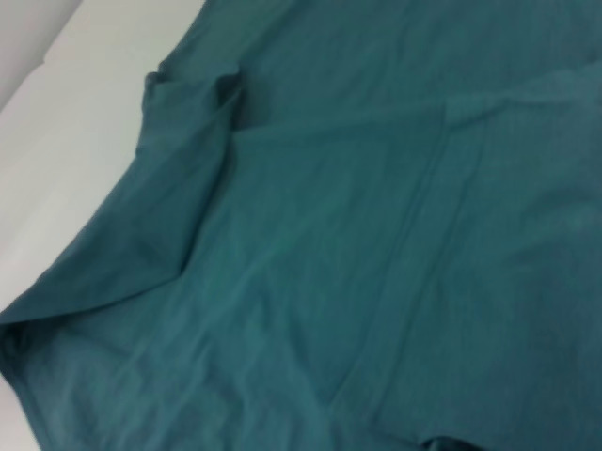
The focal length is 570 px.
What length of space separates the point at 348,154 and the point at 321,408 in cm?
15.9

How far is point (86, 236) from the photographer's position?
42.1 cm

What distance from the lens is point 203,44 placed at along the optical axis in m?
0.556

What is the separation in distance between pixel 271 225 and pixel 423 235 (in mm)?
107

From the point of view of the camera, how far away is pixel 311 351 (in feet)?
0.940

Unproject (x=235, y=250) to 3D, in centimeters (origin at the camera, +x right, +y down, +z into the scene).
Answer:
(-4.5, 1.4, 36.3)

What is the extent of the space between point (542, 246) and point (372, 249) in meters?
0.086

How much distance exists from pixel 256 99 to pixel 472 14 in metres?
0.171

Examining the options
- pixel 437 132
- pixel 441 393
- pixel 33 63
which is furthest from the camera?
pixel 33 63

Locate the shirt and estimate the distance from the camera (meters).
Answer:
(328, 234), 0.327 meters

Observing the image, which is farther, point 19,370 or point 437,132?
point 19,370

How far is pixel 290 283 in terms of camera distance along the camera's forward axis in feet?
1.053

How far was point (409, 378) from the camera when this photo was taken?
0.809 ft

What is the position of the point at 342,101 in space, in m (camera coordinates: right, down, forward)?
(0.025, -0.087, 0.389)

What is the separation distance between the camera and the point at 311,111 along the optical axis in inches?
15.84

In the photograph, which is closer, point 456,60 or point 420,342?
point 420,342

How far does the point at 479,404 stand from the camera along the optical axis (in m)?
0.221

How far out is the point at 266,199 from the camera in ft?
1.228
